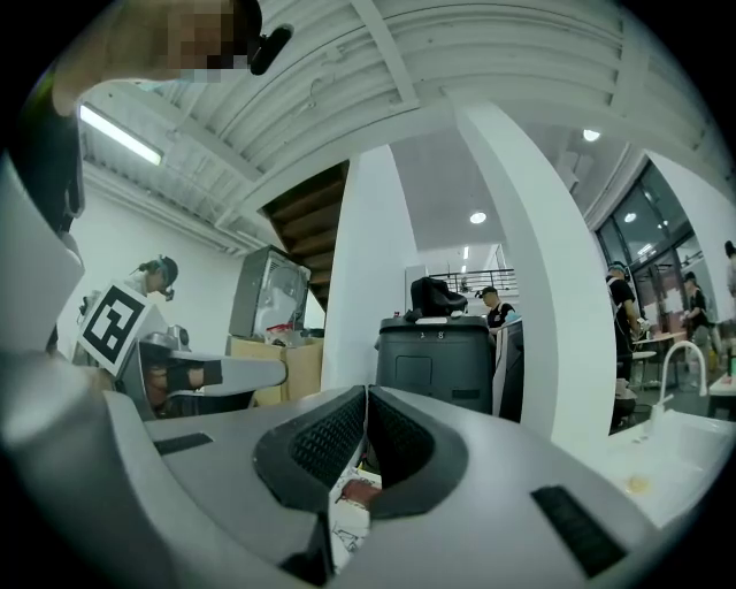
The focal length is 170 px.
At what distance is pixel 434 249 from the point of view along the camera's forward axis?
19.709ft

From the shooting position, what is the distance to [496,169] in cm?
50.9

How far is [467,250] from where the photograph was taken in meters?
5.569

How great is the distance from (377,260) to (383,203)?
684 mm

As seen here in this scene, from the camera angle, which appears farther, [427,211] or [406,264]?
[427,211]

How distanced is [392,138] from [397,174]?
5.357 feet

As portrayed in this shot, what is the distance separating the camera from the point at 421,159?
3295 millimetres

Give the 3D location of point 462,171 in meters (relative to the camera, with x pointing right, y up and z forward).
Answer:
(2.319, 3.076, 3.364)

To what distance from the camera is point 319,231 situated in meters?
2.086

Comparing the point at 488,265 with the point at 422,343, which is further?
the point at 488,265

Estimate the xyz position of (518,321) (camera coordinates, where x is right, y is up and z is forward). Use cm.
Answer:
(80.5, -12.4, 75.4)

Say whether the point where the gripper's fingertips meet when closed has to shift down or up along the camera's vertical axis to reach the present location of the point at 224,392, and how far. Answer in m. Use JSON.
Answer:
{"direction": "down", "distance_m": 0.024}

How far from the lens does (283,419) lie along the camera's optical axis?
6.4 cm

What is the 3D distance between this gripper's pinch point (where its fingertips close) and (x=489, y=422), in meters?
0.078

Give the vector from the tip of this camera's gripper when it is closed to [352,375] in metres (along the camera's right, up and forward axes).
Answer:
(-0.072, -0.352, 0.756)

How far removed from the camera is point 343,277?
2.888ft

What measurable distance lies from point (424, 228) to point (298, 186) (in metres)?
4.546

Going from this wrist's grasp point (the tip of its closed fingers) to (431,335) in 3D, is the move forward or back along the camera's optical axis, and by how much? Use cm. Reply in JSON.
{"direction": "forward", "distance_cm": 60.3}

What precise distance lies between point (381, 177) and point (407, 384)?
184.1cm

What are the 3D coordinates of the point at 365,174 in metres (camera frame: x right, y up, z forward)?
(-0.019, 0.961, 1.178)

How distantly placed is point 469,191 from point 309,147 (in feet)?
14.677

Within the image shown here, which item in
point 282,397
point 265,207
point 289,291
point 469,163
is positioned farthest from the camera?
point 469,163

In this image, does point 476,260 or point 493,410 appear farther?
point 476,260

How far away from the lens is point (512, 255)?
561 mm

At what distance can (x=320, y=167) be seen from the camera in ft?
4.244

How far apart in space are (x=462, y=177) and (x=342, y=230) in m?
4.429

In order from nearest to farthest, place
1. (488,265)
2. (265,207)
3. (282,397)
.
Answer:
(282,397) → (265,207) → (488,265)
